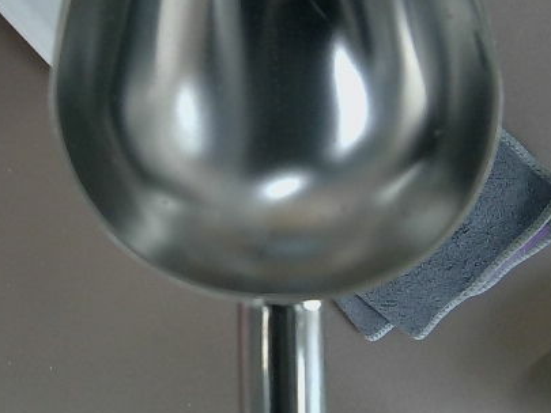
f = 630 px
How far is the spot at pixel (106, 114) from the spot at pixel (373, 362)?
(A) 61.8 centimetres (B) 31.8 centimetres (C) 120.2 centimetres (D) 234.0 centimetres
B
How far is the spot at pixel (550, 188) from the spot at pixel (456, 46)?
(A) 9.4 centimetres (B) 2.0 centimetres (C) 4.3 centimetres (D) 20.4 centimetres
D
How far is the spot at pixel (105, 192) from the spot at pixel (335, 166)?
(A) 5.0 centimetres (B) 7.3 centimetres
A
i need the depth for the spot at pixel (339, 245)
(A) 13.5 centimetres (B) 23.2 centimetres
A
